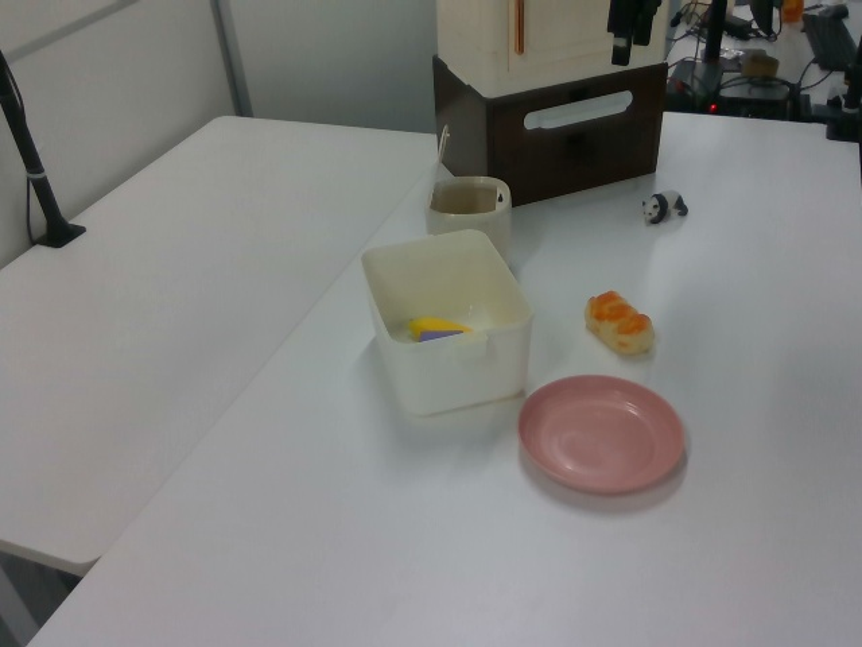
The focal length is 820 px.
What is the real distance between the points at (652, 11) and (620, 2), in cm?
11.4
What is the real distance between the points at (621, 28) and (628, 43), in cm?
3.3
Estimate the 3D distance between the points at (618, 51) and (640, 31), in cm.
9.9
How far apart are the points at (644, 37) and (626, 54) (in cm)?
9.2
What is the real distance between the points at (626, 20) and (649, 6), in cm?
10.6
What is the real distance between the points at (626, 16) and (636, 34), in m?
0.129
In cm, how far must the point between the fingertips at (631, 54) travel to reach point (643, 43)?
4.4
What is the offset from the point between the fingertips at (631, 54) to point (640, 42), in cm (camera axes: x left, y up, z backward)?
-2.0, 2.6, -2.9
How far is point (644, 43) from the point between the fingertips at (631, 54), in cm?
4.4
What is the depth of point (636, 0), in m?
1.014
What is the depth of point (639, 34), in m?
1.109
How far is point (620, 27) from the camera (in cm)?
100.2
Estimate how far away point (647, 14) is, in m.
1.091
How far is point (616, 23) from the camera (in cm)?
102.2
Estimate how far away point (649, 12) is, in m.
1.088
